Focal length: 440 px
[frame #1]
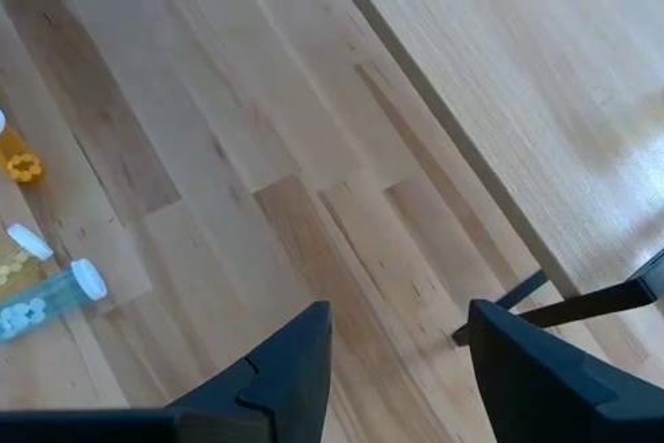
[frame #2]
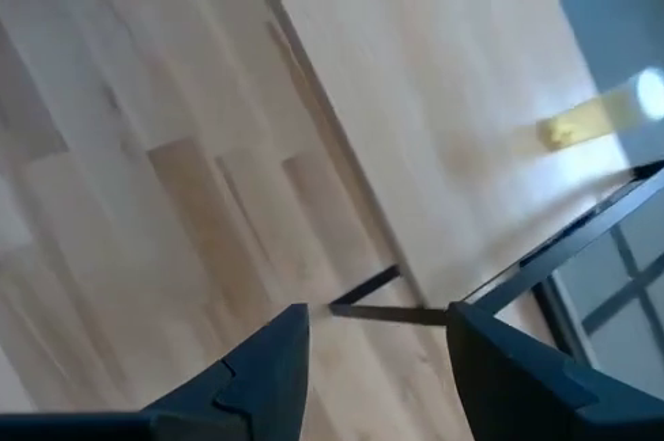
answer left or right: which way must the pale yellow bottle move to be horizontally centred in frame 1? Right.
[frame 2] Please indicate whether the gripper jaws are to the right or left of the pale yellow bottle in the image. Left.
